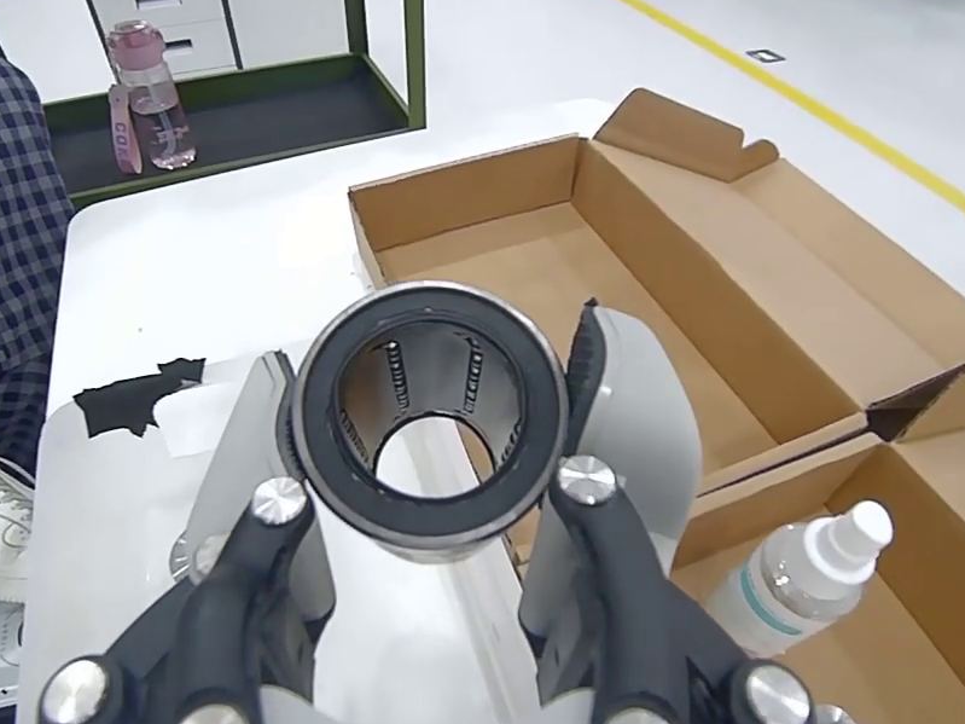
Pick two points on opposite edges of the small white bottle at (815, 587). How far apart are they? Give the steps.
Actual span ≈ 4.0 cm
Opposite edges: (777, 530), (837, 620)
Span in pixels = √((837 − 777)² + (620 − 530)²) = 108 px
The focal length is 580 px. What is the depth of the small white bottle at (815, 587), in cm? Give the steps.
Depth = focal length × actual span / span in pixels = 580 × 4.0 / 108 = 21.5 cm
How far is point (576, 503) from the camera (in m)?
0.09
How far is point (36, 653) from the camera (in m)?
0.23
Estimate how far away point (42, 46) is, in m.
2.27
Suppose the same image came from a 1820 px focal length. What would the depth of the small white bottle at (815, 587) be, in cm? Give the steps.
Depth = focal length × actual span / span in pixels = 1820 × 4.0 / 108 = 67.4 cm
